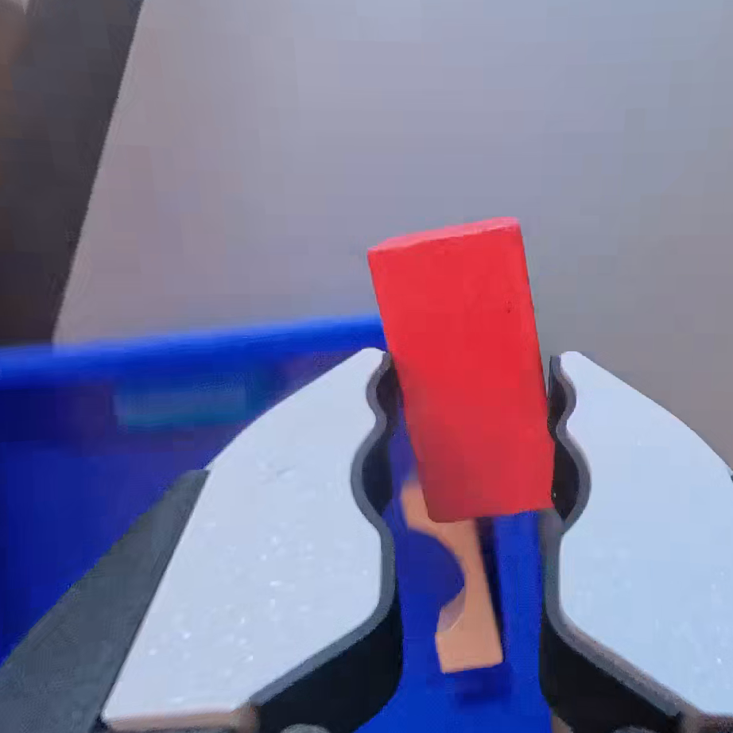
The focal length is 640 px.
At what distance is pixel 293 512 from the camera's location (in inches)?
3.48

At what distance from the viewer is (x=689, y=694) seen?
0.190 feet

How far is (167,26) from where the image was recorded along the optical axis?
1.009 ft

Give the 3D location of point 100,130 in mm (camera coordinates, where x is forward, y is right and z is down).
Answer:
(321, -114, -104)

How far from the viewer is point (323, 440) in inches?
4.00

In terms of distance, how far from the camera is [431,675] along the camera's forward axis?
324mm

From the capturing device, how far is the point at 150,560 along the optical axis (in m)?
0.083

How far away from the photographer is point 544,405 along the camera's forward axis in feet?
0.420

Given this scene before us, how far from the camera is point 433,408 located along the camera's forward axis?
5.16 inches

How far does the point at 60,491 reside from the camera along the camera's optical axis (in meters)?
0.353
